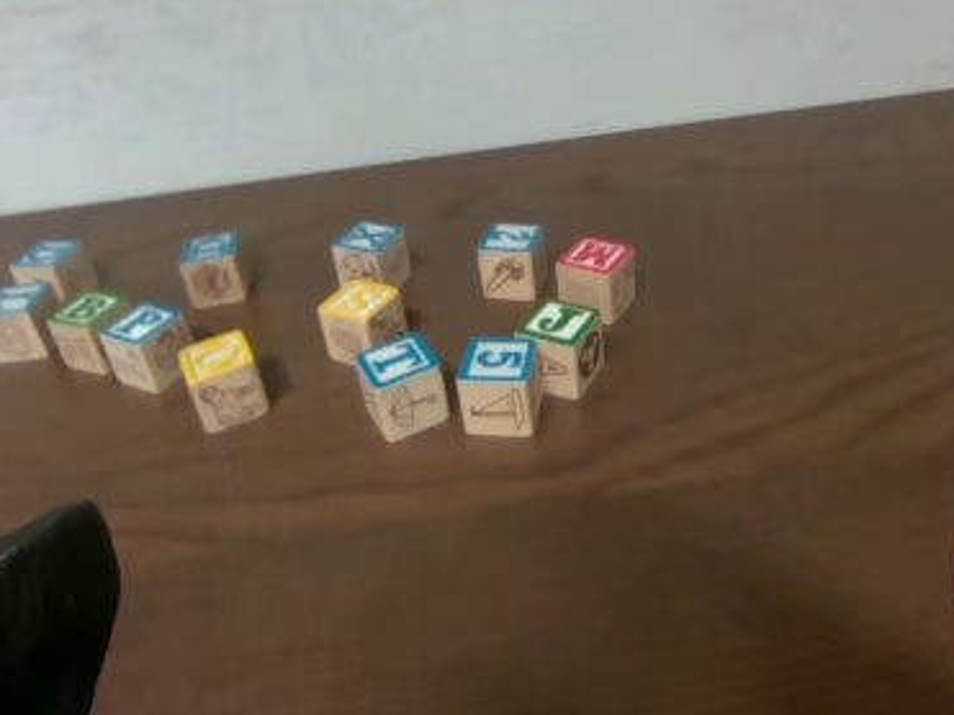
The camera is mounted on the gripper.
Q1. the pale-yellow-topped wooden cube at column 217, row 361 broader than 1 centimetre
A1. yes

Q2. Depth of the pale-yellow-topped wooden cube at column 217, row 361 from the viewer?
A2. The depth is 37.1 centimetres.

